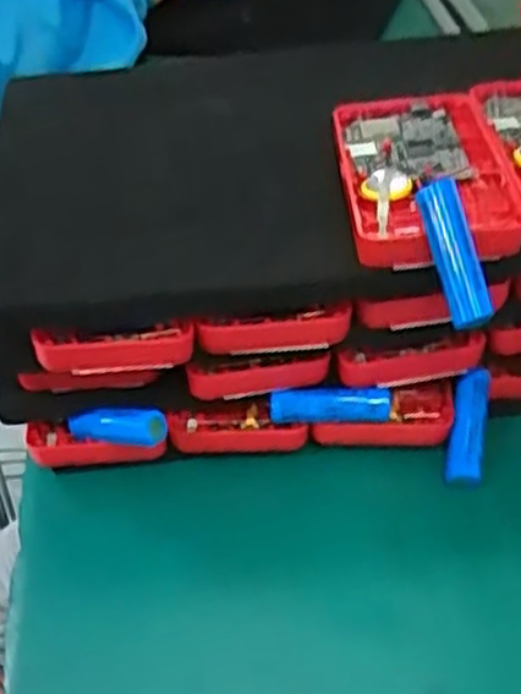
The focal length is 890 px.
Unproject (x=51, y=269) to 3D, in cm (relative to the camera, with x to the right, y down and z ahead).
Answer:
(-7.7, -2.7, 33.2)

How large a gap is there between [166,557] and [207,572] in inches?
0.77

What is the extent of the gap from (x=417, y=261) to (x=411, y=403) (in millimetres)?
81

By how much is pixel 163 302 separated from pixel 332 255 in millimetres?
66

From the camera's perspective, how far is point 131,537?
39.3 cm

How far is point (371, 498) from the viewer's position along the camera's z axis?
388 millimetres

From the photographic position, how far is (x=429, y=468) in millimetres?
386

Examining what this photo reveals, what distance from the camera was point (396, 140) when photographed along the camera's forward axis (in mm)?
409

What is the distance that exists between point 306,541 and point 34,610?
126 millimetres

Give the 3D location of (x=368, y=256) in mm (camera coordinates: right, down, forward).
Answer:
(40, -31, 342)

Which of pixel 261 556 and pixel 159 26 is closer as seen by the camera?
pixel 261 556

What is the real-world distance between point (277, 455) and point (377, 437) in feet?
0.15

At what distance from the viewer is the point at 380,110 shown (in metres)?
0.43

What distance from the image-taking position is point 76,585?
38.7 centimetres

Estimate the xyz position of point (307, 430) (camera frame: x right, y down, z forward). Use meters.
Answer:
(0.020, 0.037, 0.381)

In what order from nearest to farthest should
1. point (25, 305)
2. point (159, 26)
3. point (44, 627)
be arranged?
1. point (25, 305)
2. point (44, 627)
3. point (159, 26)

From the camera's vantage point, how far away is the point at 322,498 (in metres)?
0.39

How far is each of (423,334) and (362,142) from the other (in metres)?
0.09

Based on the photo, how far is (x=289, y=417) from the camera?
0.38 m

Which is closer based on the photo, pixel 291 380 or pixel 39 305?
pixel 39 305

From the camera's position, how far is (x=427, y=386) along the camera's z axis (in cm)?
39.7

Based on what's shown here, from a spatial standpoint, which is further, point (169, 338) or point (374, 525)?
point (374, 525)

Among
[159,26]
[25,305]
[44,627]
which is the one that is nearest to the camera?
[25,305]
